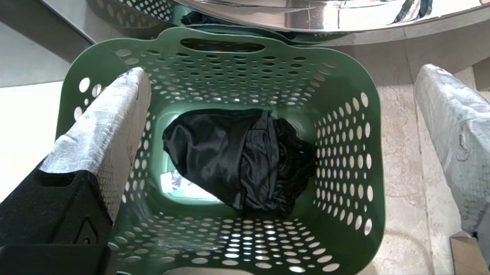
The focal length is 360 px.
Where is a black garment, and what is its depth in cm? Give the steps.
Position in the image: (237, 152)
Edges: (183, 114), (301, 193)
Apparent span = sqrt((301 - 183)^2 + (193 - 114)^2) = 142 px
Real span ≈ 25.6 cm
Distance = focal length * real span / apparent span = 360 * 25.6 / 142 = 64.9 cm
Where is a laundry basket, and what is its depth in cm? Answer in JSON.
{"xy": [213, 71], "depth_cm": 52.7}
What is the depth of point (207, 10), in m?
0.340
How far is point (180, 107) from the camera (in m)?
0.685
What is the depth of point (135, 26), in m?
0.409
